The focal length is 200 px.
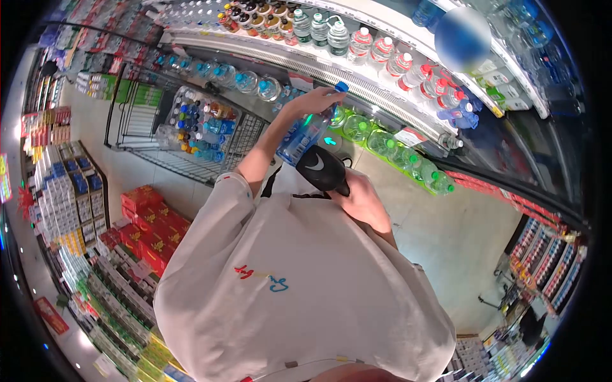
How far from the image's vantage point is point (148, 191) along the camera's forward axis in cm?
163.7

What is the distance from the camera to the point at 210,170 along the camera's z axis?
2.922 ft

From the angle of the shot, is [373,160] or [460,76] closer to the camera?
[460,76]

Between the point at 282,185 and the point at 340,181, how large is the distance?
0.21 m

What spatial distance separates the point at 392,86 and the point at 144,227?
210.7 cm

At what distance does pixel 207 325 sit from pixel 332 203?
33.1 centimetres

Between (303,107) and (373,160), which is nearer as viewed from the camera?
(303,107)

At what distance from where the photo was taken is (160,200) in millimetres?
1619

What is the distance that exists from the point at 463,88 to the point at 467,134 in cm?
38.3

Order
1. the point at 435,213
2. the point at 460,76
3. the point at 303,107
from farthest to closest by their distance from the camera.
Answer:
the point at 435,213 → the point at 460,76 → the point at 303,107

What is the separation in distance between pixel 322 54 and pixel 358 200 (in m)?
0.90

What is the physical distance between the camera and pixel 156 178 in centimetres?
172.6

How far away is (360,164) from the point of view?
139.8cm

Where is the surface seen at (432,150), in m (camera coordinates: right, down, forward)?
(0.879, -0.190, 1.026)

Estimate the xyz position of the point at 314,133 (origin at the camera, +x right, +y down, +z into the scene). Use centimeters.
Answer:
(3.9, -9.9, 41.5)

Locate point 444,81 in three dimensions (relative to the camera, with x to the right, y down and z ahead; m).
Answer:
(0.599, -0.398, 0.542)

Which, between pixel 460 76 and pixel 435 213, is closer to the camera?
pixel 460 76

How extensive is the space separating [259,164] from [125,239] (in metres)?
1.71

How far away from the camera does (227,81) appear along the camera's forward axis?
1257 millimetres

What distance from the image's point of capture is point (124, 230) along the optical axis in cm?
122.3

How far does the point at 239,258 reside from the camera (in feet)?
0.75

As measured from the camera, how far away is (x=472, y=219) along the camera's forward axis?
3.833 feet

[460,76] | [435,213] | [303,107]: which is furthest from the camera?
[435,213]
